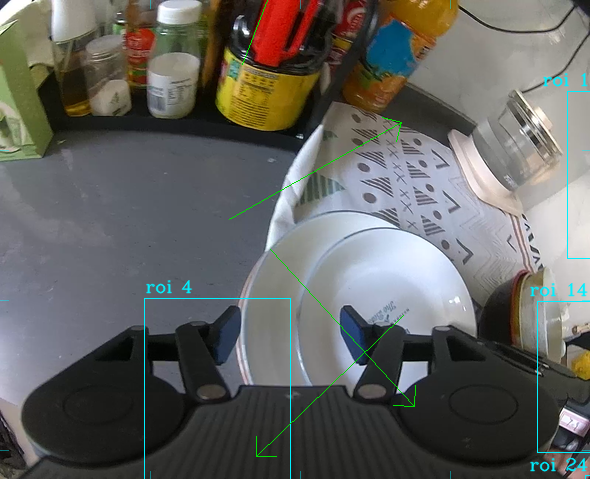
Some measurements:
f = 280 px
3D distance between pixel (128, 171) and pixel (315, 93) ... 21 cm
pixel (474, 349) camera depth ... 7 cm
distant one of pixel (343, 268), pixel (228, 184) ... pixel (228, 184)
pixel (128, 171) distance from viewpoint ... 23 cm
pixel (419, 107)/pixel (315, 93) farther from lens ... pixel (419, 107)
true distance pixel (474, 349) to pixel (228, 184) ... 25 cm
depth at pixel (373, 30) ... 16 cm
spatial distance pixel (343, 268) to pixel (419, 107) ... 42 cm
